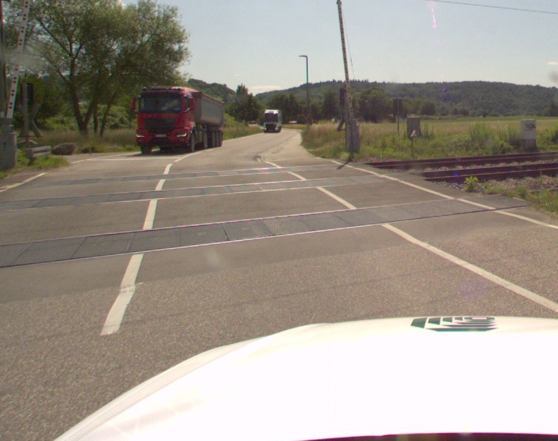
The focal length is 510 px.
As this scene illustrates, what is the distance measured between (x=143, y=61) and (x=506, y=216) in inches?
1468

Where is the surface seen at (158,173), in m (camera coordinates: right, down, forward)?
(-3.54, -1.58, 18.35)

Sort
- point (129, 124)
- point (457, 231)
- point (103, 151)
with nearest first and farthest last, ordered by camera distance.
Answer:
point (457, 231)
point (103, 151)
point (129, 124)

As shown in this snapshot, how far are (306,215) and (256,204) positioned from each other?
5.82ft

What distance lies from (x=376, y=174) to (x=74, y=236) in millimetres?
7771

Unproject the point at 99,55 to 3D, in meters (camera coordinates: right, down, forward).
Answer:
(-12.10, -11.73, 40.71)

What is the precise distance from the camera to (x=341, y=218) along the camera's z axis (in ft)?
28.6

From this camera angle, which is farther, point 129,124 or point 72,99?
point 129,124

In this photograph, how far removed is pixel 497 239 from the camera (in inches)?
253

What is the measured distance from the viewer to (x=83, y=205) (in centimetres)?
1182

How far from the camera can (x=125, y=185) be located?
1505 cm

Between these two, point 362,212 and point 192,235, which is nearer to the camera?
point 192,235

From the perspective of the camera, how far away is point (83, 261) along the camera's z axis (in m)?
7.50

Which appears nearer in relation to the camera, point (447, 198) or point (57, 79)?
point (447, 198)

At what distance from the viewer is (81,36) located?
4166 cm

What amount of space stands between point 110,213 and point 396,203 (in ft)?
16.7

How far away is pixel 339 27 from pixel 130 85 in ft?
79.8

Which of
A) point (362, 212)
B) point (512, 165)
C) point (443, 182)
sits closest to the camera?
point (362, 212)

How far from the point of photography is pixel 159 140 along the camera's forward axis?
2916 cm

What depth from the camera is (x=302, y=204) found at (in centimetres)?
1035

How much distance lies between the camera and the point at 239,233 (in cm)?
826

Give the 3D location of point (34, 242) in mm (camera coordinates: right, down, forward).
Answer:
(-3208, 204, 8868)

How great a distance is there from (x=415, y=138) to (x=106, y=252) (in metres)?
17.2
